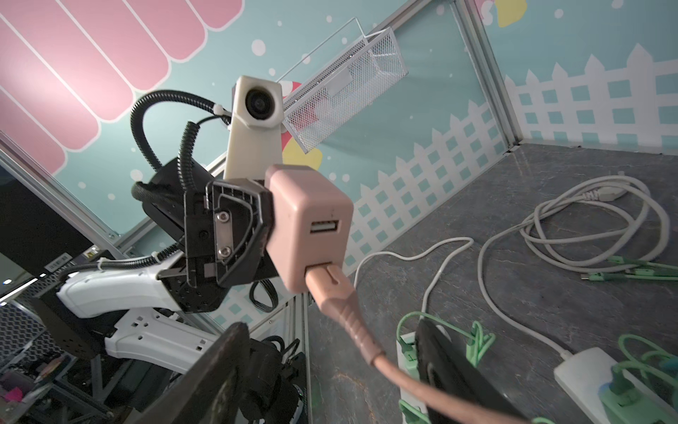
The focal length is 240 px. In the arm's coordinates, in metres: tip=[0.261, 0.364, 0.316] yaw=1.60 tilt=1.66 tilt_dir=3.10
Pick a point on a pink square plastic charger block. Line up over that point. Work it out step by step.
Pink square plastic charger block: pixel (308, 216)
Going straight down, the gripper lands: below the image
Error right in the image: about 0.019 m
Error up in the image: about 0.008 m
Image right, in the arm's axes = (cos(yaw), sin(yaw)) = (cos(1.60), sin(1.60)) = (-0.029, 1.000)
Image up, in the arm's axes = (-sin(yaw), cos(yaw)) = (-1.000, -0.029)
Move = error right * image right + error up * image up = 0.019 * (-0.029, 1.000) + 0.008 * (-1.000, -0.029) = (-0.009, 0.019) m
New position = tip + move = (0.261, 0.364) + (-0.009, 0.019) = (0.252, 0.383) m
Length of the move = sqrt((-0.009)^2 + 0.019^2) = 0.021 m
Lined up before the move (within 0.02 m)? 0.021 >= 0.02, so no
